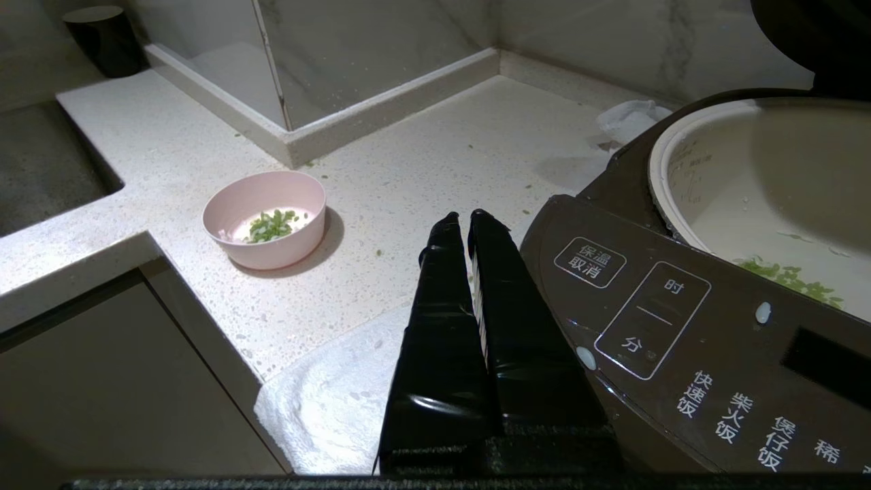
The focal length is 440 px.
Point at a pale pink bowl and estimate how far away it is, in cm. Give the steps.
Pixel: (267, 191)
Edge pixels: (204, 226), (324, 215)
Span in pixels = sqrt((324 - 204)^2 + (226 - 215)^2) = 121 px
Actual span ≈ 12.5 cm
Depth = focal length * actual span / span in pixels = 440 * 12.5 / 121 = 45.5 cm
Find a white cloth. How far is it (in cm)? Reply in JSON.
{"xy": [318, 407], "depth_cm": 32.6}
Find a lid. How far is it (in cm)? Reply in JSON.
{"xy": [818, 29], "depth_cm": 27.7}
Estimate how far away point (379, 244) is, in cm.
45.6
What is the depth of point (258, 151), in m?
0.58
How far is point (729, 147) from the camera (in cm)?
31.0
